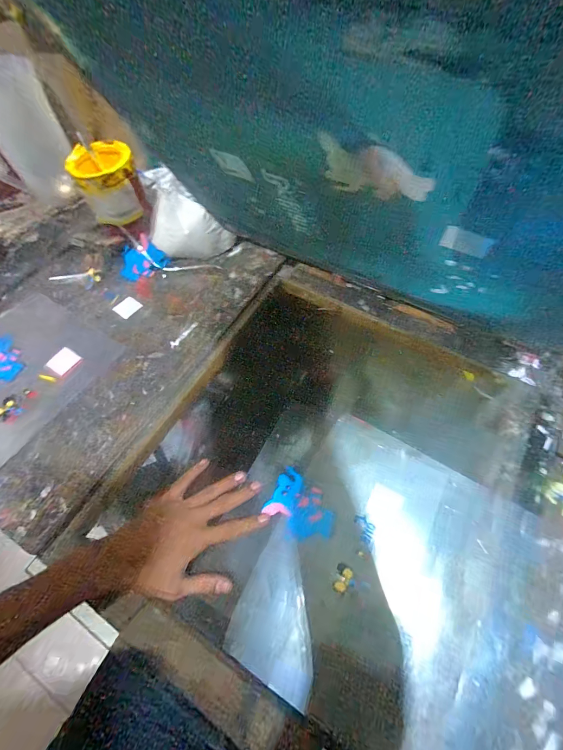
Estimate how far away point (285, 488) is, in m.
0.43
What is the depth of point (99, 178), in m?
0.57
